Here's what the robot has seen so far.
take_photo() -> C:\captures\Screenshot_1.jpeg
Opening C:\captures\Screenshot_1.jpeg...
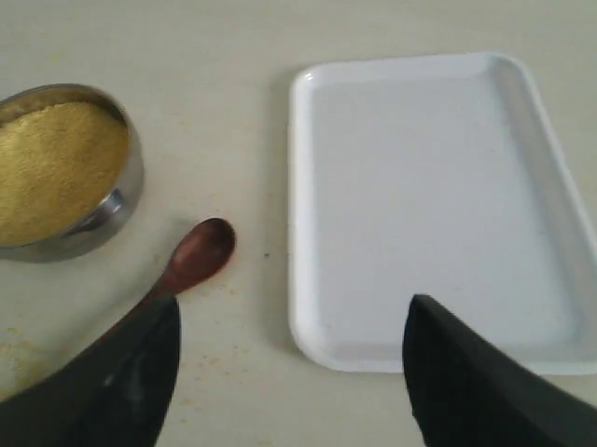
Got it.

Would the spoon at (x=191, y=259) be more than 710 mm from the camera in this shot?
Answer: nope
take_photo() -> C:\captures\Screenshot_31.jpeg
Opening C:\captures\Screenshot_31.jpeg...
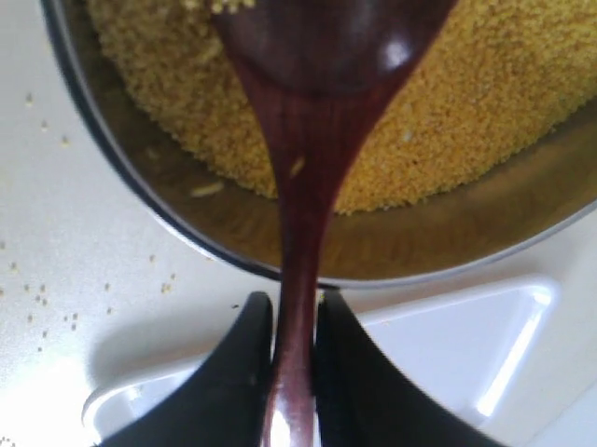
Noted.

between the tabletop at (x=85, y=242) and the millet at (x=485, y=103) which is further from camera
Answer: tabletop
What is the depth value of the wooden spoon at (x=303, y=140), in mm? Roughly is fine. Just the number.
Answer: 92
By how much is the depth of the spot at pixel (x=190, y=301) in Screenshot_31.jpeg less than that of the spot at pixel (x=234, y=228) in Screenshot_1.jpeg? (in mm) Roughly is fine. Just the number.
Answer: 140
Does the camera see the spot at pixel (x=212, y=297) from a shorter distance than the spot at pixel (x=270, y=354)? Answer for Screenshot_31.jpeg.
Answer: nope
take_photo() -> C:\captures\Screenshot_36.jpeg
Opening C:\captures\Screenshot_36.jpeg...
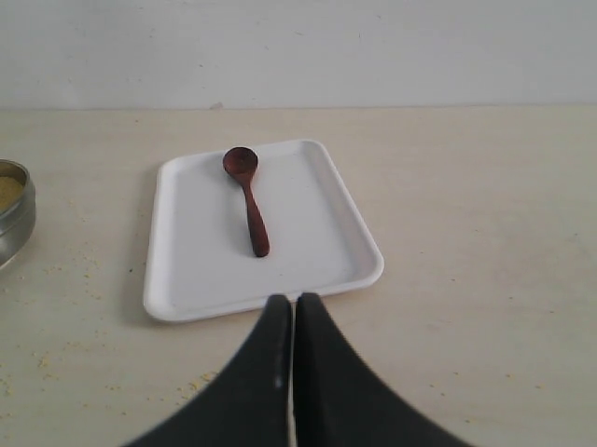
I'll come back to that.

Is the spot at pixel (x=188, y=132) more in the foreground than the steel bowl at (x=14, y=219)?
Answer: nope
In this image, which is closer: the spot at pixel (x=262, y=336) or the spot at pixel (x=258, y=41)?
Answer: spot at pixel (x=262, y=336)
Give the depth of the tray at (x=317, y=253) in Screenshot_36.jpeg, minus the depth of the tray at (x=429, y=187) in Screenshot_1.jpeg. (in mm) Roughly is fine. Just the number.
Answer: 61
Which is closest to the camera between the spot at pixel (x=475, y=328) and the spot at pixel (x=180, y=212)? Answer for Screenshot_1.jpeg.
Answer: spot at pixel (x=475, y=328)
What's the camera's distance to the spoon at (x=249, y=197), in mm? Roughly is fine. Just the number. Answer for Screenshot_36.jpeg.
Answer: 461
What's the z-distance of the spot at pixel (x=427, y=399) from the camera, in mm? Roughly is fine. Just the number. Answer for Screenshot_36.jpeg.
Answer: 285
